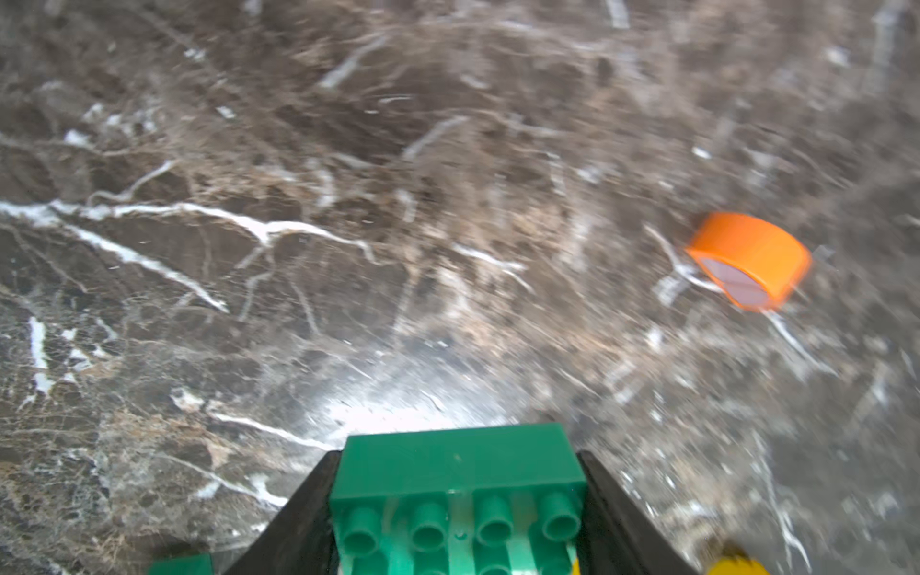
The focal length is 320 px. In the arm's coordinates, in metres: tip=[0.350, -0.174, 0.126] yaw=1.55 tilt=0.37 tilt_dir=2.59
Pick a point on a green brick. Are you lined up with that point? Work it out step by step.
Green brick: pixel (458, 501)
Where the gripper would land: (456, 469)
Offset right in the picture ≈ -0.003 m
Offset up in the picture ≈ 0.004 m
Picture right, in the arm's axes = (cos(yaw), sin(yaw)) = (cos(1.55), sin(1.55)) = (0.021, 1.000)
Picture up, in the arm's axes = (-sin(yaw), cos(yaw)) = (-1.000, 0.021)
Move = offset right * picture right + offset up * picture up = -0.003 * (0.021, 1.000) + 0.004 * (-1.000, 0.021) = (-0.004, -0.003) m
Goal = tip + move = (0.350, -0.174) + (-0.004, -0.003) = (0.346, -0.177) m
Length of the move = sqrt((-0.004)^2 + (-0.003)^2) = 0.005 m
Lined up (within 0.02 m)? 0.005 < 0.02, so yes
